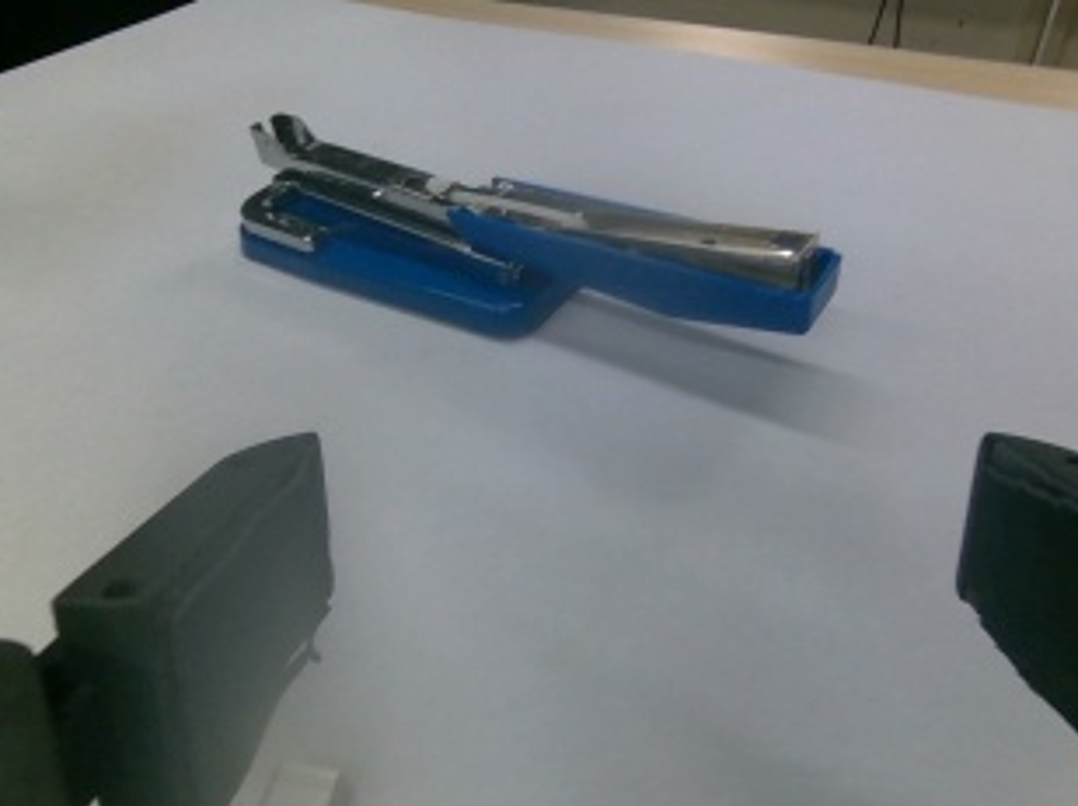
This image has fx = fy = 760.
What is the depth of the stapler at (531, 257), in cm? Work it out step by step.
Physical span ≈ 4.5 cm
Endpoints: (514, 337), (547, 190)
Apparent span = √((547 - 514)² + (337 - 190)²) = 151 px
Distance from the camera = focal length × physical span / apparent span = 760 × 4.5 / 151 = 22.6 cm
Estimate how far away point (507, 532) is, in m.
0.181
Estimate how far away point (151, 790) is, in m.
0.062
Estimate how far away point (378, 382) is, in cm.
22.5
